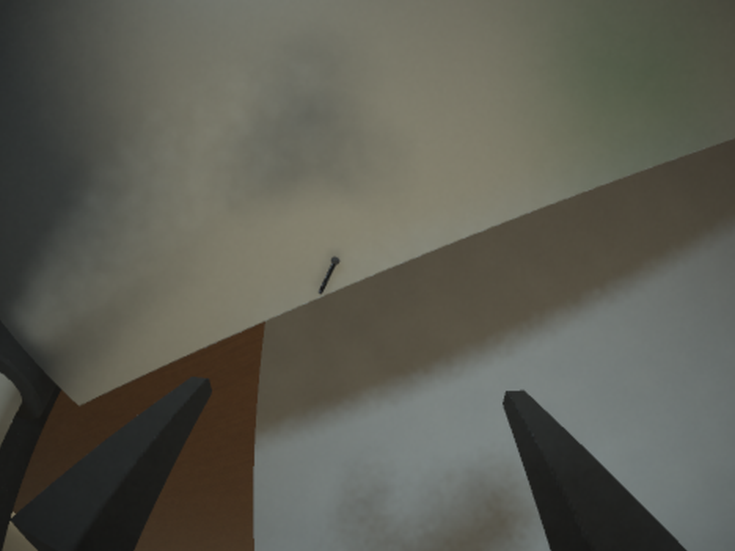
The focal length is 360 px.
Input: Next: the bolt at (329, 273) or the point at (541, 277), which is closer to the camera?
Output: bolt at (329, 273)
Input: Check the photo: how much farther is the point at (647, 360) than the point at (558, 105), in inches?
Output: 7.8
Input: Checking: how far is the bolt at (329, 273) from the point at (79, 80), in inches?
Output: 7.5
Input: Please tell me the depth of the point at (362, 47) as seen from the camera. Measure in inches.
Output: 6.0
Input: Figure out whether the point at (79, 80) or the point at (190, 465) is nearer the camera.
Output: point at (79, 80)
Input: Tell me how far into the scene the point at (663, 284) sits, measured from the camera. Measure in inches.
Output: 17.9
Input: Please determine how far apart the point at (190, 465) and the point at (558, 105) are. Measure in inches.
Output: 76.0
